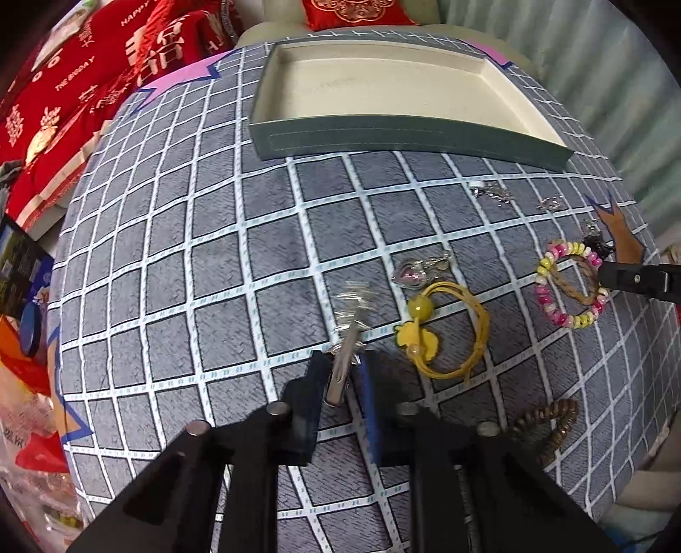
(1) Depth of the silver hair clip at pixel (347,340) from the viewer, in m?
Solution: 0.13 meters
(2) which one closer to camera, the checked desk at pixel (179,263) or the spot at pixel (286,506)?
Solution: the spot at pixel (286,506)
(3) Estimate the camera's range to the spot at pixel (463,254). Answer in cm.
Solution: 15 centimeters
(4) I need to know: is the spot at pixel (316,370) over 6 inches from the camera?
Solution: no
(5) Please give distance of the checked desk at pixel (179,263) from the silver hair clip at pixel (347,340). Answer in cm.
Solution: 12 centimeters
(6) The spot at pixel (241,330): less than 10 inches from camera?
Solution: yes
